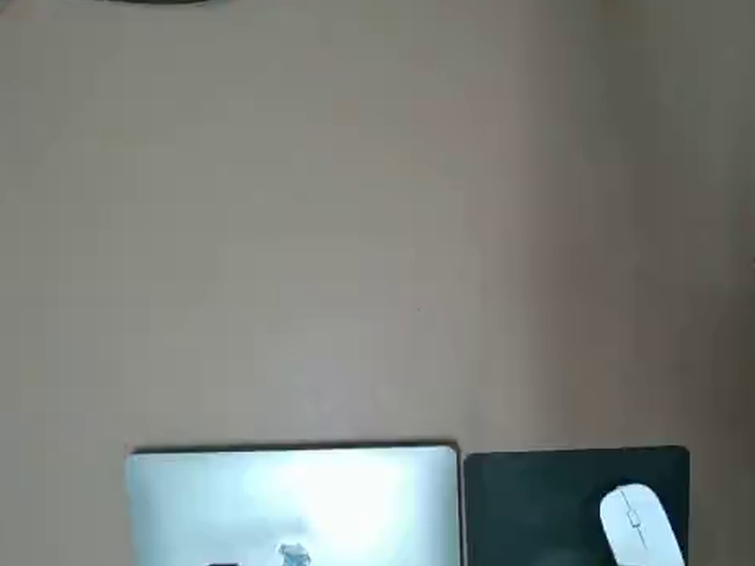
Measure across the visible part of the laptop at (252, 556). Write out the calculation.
Real span ≈ 30.5 cm
Endpoints: (137, 559), (460, 552)
Span in pixels = √((460 - 137)² + (559 - 552)²) = 323 px
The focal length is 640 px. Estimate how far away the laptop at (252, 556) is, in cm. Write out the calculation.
Distance from the camera = focal length · real span / span in pixels = 640 · 30.5 / 323 = 60.4 cm
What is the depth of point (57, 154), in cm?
54.2
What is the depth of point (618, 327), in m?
0.566
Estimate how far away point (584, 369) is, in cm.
57.2
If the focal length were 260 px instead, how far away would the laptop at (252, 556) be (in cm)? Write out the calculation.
Distance from the camera = focal length · real span / span in pixels = 260 · 30.5 / 323 = 24.6 cm
